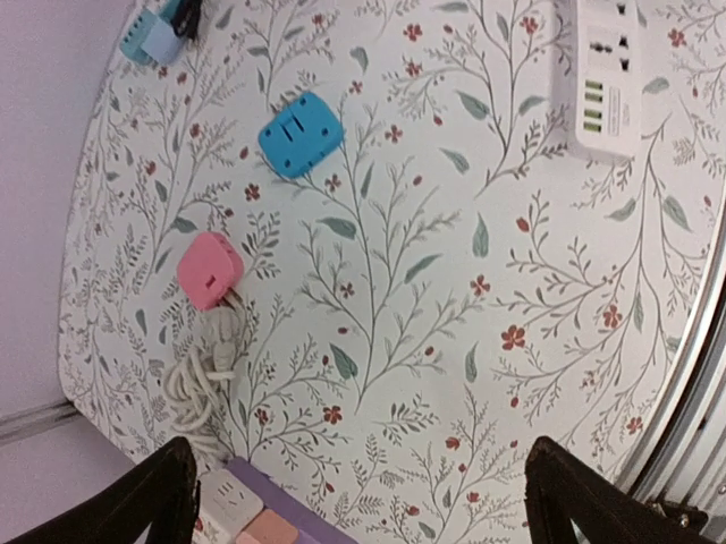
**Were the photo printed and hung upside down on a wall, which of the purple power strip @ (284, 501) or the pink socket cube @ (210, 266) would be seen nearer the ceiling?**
the purple power strip

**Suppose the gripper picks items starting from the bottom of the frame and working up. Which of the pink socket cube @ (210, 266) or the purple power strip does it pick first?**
the purple power strip

